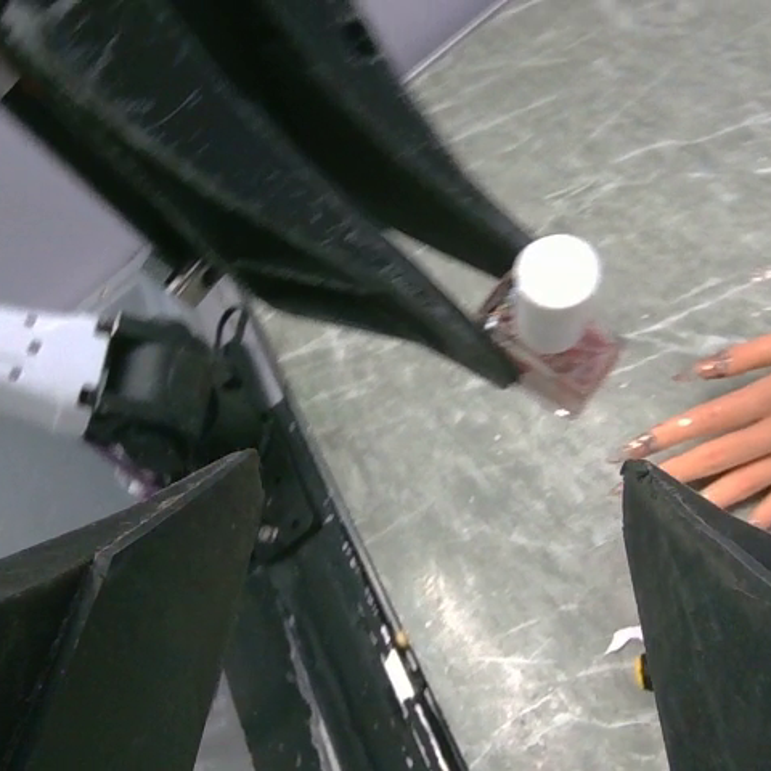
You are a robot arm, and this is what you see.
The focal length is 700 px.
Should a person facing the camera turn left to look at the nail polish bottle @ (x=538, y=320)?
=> yes
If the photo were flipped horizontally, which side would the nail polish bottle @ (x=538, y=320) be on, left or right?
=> left
